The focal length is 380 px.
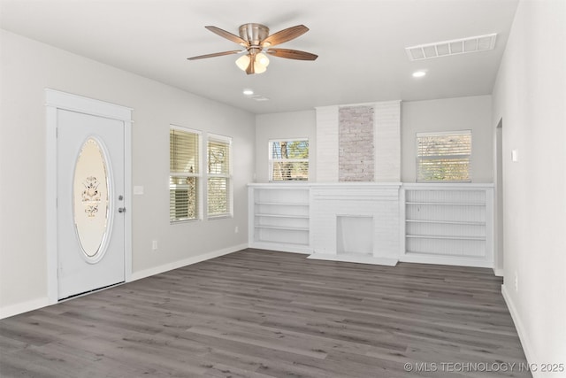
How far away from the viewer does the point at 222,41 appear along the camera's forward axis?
4.00m

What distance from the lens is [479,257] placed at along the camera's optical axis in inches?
245

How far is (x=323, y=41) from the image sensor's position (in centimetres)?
396

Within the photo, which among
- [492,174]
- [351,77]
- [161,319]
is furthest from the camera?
[492,174]

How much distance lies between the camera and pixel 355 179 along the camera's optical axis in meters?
7.07

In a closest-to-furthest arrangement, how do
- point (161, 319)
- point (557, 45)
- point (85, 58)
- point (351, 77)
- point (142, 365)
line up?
point (557, 45) → point (142, 365) → point (161, 319) → point (85, 58) → point (351, 77)

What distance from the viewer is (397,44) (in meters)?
4.06

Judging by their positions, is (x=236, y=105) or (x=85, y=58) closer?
(x=85, y=58)

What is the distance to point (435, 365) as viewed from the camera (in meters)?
2.67

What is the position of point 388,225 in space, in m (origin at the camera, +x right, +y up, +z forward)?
(1.85, -0.63, 6.65)

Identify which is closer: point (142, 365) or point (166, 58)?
point (142, 365)

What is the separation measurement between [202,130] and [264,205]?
2.25 meters

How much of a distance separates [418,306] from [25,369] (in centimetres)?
349

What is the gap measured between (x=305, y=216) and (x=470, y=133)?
328cm

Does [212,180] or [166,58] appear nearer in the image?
[166,58]

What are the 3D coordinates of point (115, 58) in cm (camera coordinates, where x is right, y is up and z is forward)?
(-199, 154, 452)

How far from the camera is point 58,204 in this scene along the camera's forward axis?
4.16 m

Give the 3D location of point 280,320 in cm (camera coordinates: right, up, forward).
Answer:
(-2, -124, 358)

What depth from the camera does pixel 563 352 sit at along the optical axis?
1769mm

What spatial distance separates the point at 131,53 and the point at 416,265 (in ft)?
16.9

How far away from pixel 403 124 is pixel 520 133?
3.81 metres

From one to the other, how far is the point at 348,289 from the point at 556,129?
3.28 meters

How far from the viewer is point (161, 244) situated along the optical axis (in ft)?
18.4
